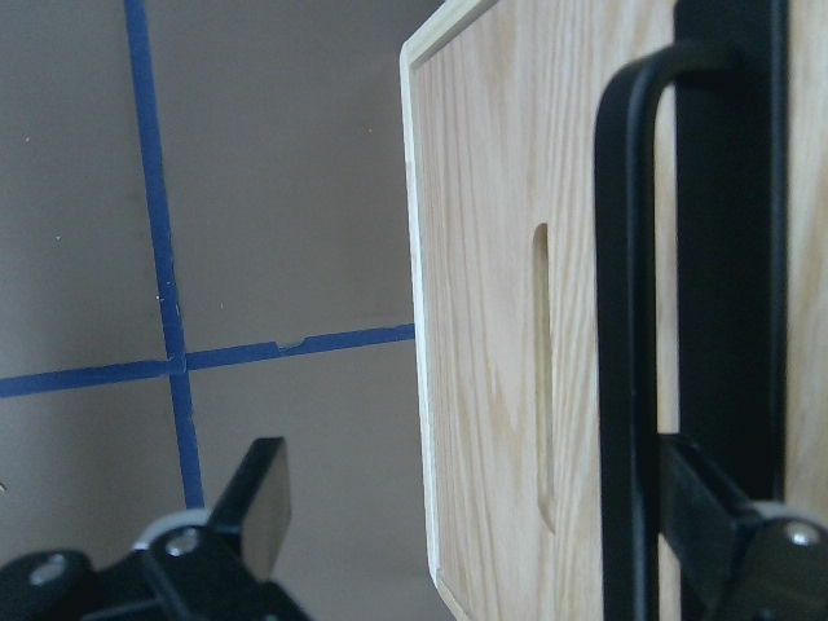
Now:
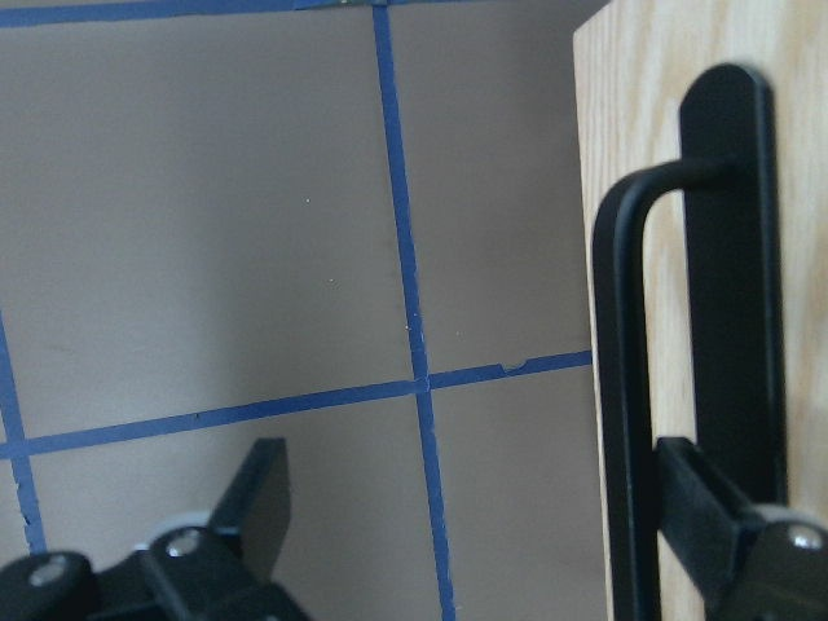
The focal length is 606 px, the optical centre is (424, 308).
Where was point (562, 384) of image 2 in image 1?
[346, 366]
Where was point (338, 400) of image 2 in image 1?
[69, 382]
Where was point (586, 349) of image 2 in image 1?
[378, 327]
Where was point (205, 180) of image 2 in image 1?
out of view
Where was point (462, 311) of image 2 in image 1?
[228, 280]
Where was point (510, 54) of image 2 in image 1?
out of view
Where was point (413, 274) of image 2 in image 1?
[166, 236]
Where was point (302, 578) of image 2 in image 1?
hidden
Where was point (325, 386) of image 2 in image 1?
[51, 365]
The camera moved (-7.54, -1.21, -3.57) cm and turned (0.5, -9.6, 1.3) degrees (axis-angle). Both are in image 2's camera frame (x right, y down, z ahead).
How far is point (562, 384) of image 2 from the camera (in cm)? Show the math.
Same point in image 1: (346, 366)
Lens distortion: small
Corrected for the turn = (346, 366) rotated by (-0.5, 9.6, -1.3) degrees = (449, 372)
Parallax in x = 449 − 562 = -113 px
Pixels from centre = 449 − 424 = 25 px
Depth = (focal length × move right − pixels from centre × move ahead) / parallax = (606 × (-7.54) − 25 × (-3.57)) / (-113) = (-4569.24 − (-89.25)) / (-113) = -4479.99 / (-113) = 39.6 cm
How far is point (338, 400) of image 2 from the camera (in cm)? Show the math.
Same point in image 1: (69, 382)
Lens distortion: small
Corrected for the turn = (69, 382) rotated by (-0.5, 9.6, -1.3) degrees = (196, 388)
Parallax in x = 196 − 338 = -142 px
Pixels from centre = 196 − 424 = -228 px
Depth = (focal length × move right − pixels from centre × move ahead) / parallax = (606 × (-7.54) − (-228) × (-3.57)) / (-142) = (-4569.24 − 813.96) / (-142) = -5383.2 / (-142) = 37.9 cm
